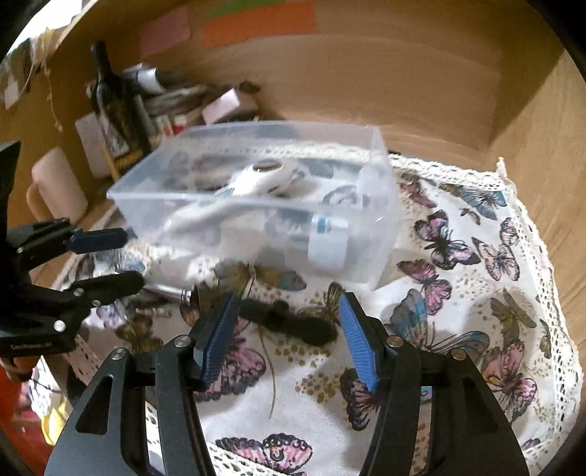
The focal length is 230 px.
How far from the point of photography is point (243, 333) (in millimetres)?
151

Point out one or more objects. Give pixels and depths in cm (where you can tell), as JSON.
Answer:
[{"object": "slim metallic rod", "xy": [169, 290], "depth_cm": 17.7}, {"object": "butterfly-print cloth", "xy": [476, 293], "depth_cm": 14.4}, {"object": "wooden back wall", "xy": [366, 73], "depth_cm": 26.6}, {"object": "clear plastic box", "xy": [381, 204]}]

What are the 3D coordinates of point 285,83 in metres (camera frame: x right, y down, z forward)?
(-0.003, -0.273, 0.317)

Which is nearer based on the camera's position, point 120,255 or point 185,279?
point 185,279

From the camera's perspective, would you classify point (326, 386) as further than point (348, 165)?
No

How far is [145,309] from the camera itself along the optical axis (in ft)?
0.544

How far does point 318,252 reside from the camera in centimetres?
15.8

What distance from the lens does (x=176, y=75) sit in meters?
0.301

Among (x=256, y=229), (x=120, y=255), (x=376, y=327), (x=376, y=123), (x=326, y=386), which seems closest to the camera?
(x=376, y=327)

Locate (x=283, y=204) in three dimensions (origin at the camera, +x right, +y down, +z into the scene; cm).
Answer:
(-0.2, -2.3, 13.1)

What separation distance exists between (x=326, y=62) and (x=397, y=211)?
310mm

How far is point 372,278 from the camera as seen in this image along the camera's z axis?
0.528ft

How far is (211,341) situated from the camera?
76 mm

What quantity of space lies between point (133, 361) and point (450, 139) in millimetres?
466

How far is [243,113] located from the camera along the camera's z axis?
1.080 feet

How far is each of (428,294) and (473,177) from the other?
23.5 cm

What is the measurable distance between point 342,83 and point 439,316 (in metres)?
0.351

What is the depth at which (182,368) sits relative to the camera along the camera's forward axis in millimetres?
63
